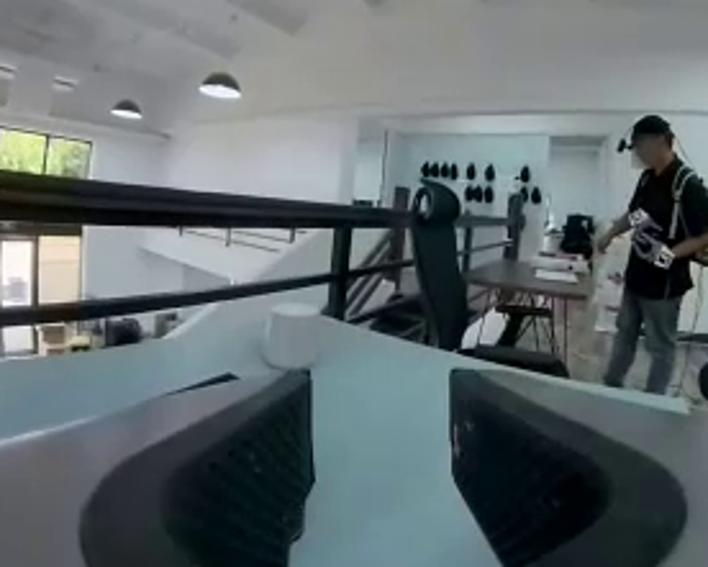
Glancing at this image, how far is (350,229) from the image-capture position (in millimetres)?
1320

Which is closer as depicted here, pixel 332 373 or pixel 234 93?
pixel 332 373

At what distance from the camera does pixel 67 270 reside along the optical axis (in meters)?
6.631

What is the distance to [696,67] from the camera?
260.5 centimetres

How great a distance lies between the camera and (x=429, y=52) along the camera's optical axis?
4.162m

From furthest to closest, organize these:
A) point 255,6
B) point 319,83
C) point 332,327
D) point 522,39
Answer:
point 319,83, point 255,6, point 522,39, point 332,327

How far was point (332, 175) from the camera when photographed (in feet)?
16.937

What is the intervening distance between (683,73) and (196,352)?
15.145 feet

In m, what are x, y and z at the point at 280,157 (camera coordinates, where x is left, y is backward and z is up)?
(1.120, -5.539, 1.838)

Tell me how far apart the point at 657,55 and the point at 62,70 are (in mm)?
8076

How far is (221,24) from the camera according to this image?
4.687 m

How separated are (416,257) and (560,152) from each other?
5245mm

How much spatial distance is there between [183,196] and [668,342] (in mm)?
2231

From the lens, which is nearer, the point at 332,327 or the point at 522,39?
the point at 332,327

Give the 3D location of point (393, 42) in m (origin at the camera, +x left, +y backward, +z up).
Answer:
(-0.487, -4.383, 3.130)

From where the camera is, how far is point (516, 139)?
5327 millimetres

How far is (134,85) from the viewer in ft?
18.828
